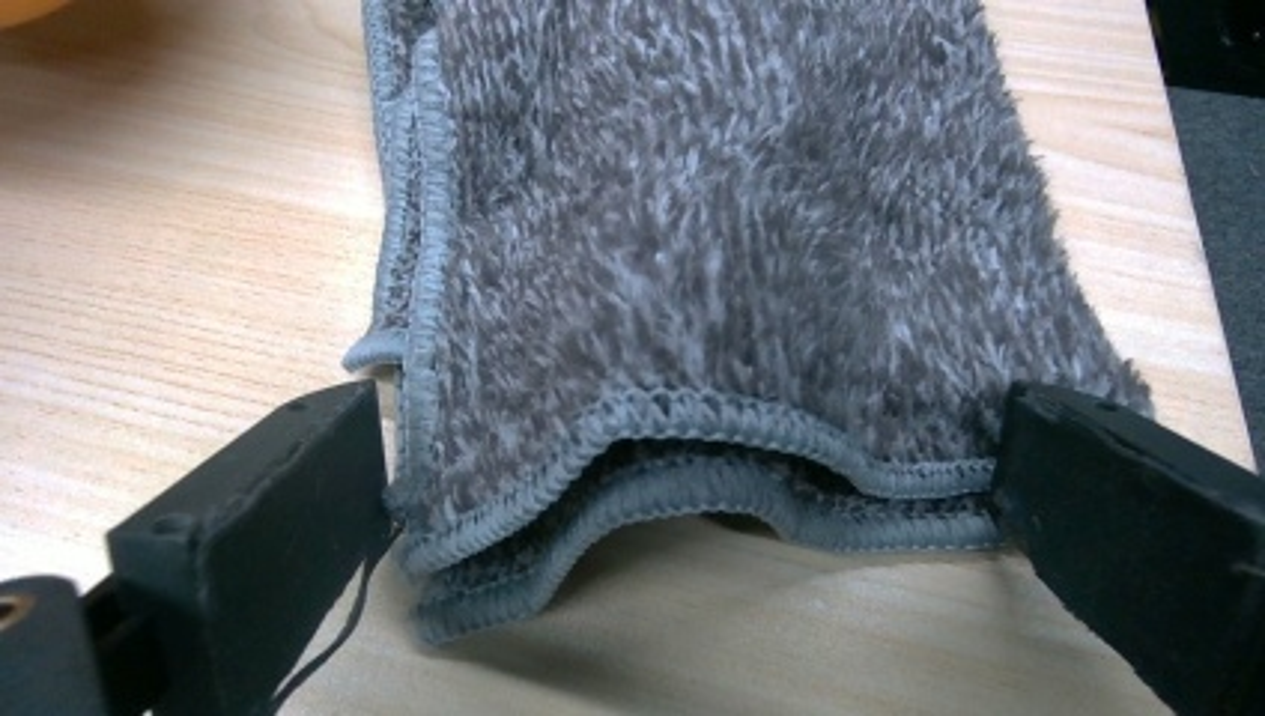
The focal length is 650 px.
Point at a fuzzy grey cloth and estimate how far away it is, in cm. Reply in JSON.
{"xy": [726, 284], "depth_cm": 7.8}
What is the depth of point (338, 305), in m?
0.12
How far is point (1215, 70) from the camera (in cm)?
108.5
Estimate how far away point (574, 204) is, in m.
0.09
